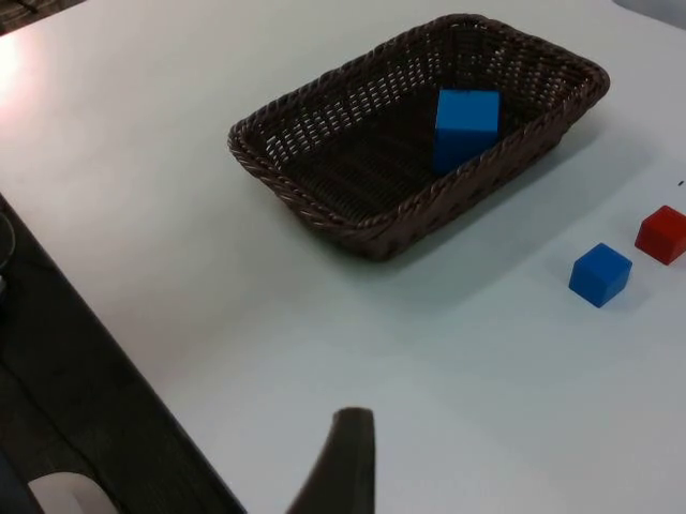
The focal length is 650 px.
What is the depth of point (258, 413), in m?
0.443
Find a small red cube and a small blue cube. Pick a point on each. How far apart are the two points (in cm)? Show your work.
Small red cube: pixel (664, 231), depth ≈ 48.9 cm
Small blue cube: pixel (600, 274), depth ≈ 46.6 cm
Difference across the image ≈ 6.4 cm
Depth difference = 48.9 − 46.6 = 2.3 cm
Total distance = √(difference across the image² + depth difference²) = √(6.4² + 2.3²) = 6.8 cm
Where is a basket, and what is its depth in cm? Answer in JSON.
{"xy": [312, 209], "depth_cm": 47.5}
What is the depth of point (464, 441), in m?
0.418
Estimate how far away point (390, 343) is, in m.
0.473
